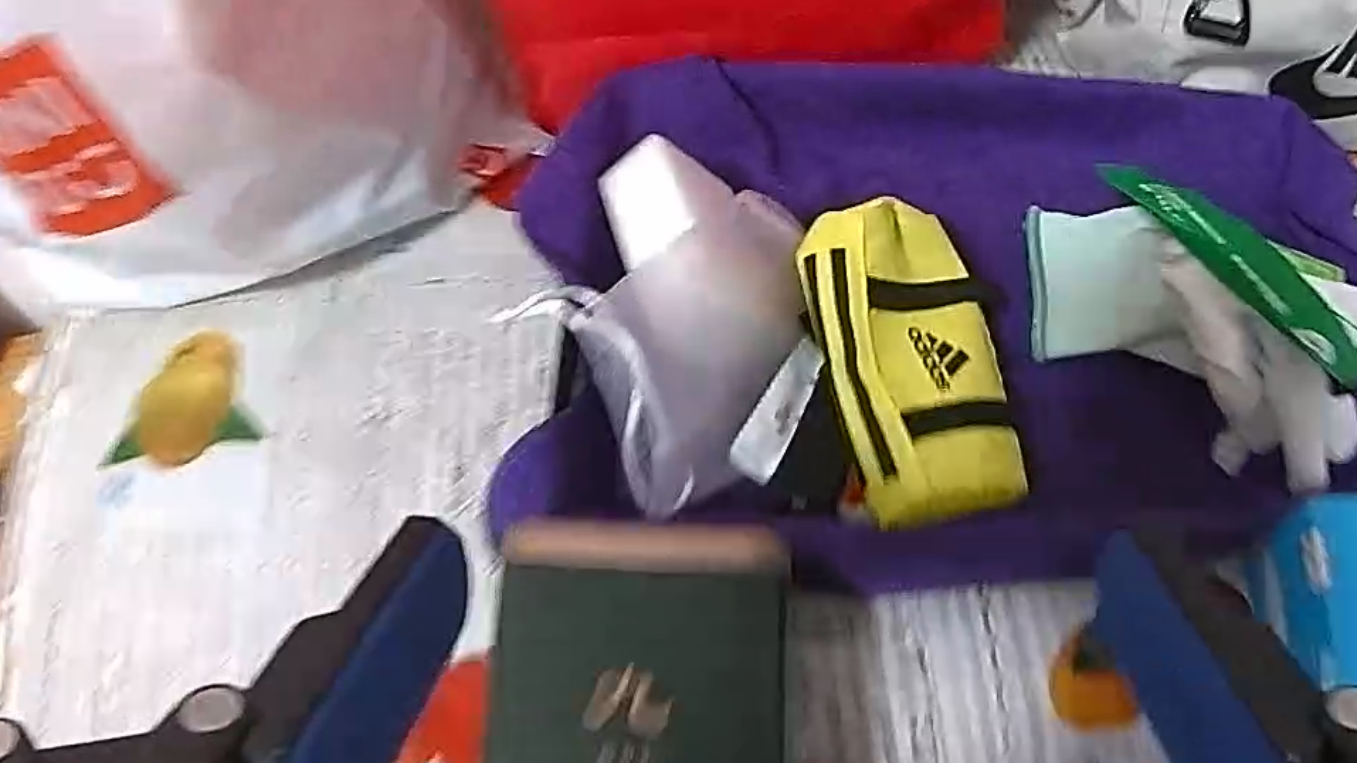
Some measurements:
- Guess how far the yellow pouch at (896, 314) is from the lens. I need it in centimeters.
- It's roughly 29.1 centimeters from the lens.
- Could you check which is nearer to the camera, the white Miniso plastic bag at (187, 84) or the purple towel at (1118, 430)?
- Should be the white Miniso plastic bag.
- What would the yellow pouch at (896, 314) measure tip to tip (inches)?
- It comes to about 4.2 inches.
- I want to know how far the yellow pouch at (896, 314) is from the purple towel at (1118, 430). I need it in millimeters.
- The distance is about 97 millimeters.
